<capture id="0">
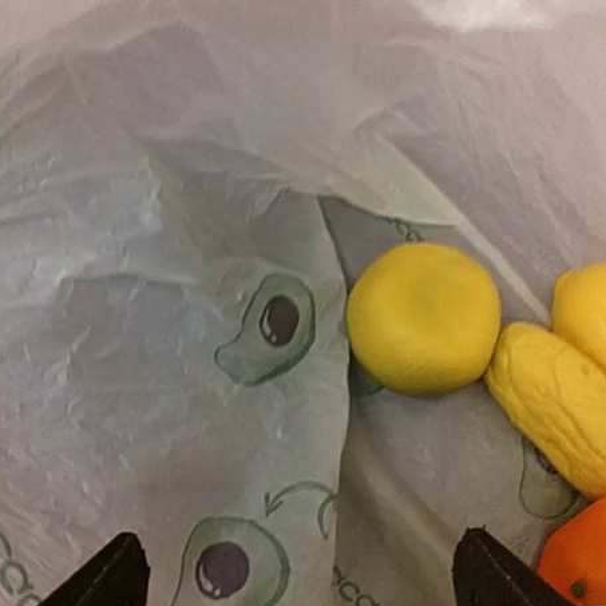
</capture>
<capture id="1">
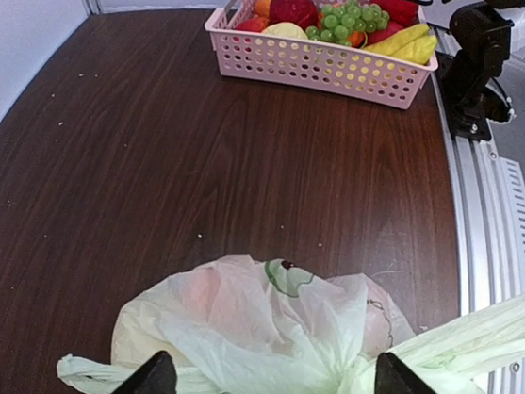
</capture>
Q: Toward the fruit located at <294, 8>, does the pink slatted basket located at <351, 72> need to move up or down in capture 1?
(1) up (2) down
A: (1) up
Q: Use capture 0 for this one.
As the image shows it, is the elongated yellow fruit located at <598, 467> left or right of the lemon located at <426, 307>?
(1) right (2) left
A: (1) right
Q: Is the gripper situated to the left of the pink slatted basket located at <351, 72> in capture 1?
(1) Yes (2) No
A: (1) Yes
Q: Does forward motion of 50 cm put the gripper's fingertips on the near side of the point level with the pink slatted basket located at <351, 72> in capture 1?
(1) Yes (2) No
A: (2) No
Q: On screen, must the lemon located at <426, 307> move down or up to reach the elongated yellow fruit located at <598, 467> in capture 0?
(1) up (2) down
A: (2) down
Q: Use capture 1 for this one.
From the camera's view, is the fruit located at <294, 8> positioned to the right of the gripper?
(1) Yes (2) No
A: (1) Yes
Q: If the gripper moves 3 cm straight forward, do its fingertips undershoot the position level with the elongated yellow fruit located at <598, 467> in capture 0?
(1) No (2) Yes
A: (2) Yes
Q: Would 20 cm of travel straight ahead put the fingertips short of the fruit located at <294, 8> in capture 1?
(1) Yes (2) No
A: (1) Yes
